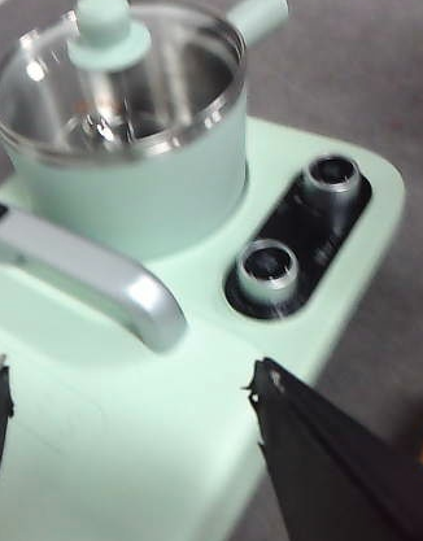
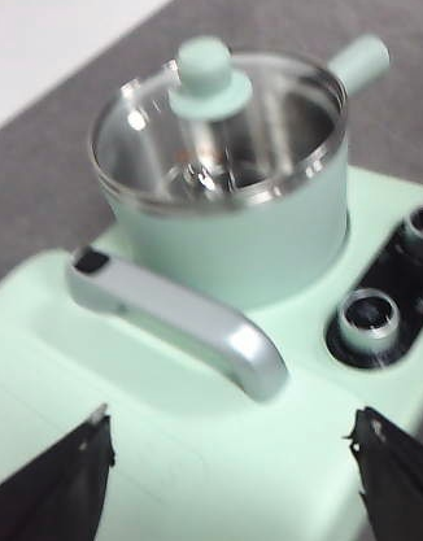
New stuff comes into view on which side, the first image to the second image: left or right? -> Left
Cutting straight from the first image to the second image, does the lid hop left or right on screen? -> Right
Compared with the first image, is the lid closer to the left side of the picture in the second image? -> No
